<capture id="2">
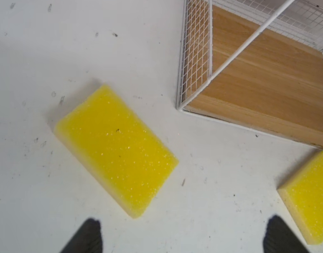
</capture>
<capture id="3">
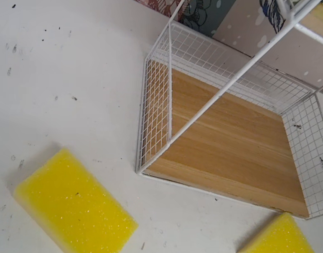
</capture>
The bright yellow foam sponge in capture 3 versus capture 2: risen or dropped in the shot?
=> Dropped
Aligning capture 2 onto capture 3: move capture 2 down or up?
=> Down
